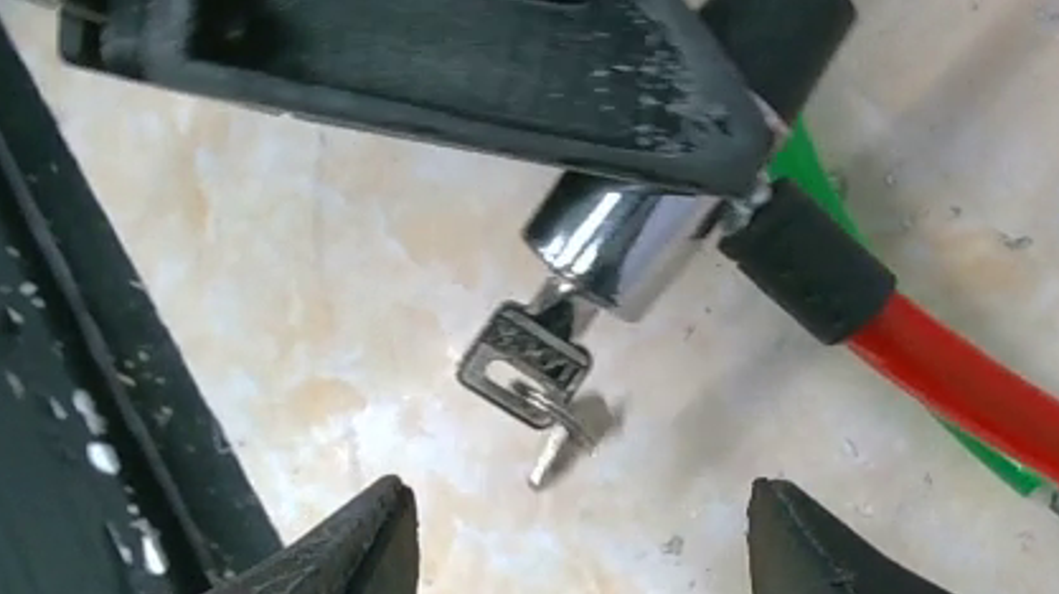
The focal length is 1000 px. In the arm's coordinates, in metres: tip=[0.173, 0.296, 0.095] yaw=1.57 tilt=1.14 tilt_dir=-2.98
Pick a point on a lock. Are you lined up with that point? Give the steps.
Lock: pixel (620, 234)
Where the gripper would land if it went straight down: (710, 537)
Offset right in the image ≈ 0.007 m, after correcting for the viewing angle (in raw pixels, the point is left of the landing spot)
Offset up in the image ≈ 0.038 m
Image right, in the arm's axes = (cos(yaw), sin(yaw)) = (cos(1.57), sin(1.57)) = (0.001, 1.000)
Image up, in the arm's axes = (-sin(yaw), cos(yaw)) = (-1.000, 0.001)
Move = offset right × image right + offset up × image up = 0.007 × (0.001, 1.000) + 0.038 × (-1.000, 0.001) = (-0.038, 0.007) m
Target = tip + move = (0.173, 0.296) + (-0.038, 0.007) = (0.135, 0.303) m
Distance to move = √((-0.038)² + 0.007²) = 0.039 m
Lined up (within 0.02 m)? 0.039 ≥ 0.02, so no
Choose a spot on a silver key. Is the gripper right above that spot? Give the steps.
Silver key: pixel (539, 369)
Where the gripper would land if it went straight down: (710, 537)
Offset right in the image ≈ -0.009 m
Offset up in the image ≈ 0.020 m
Image right, in the arm's axes = (cos(yaw), sin(yaw)) = (cos(1.57), sin(1.57)) = (0.001, 1.000)
Image up, in the arm's axes = (-sin(yaw), cos(yaw)) = (-1.000, 0.001)
Move = offset right × image right + offset up × image up = -0.009 × (0.001, 1.000) + 0.020 × (-1.000, 0.001) = (-0.020, -0.009) m
Target = tip + move = (0.173, 0.296) + (-0.020, -0.009) = (0.153, 0.287) m
Distance to move = √((-0.020)² + (-0.009)²) = 0.022 m
Lined up (within 0.02 m)? 0.022 ≥ 0.02, so no
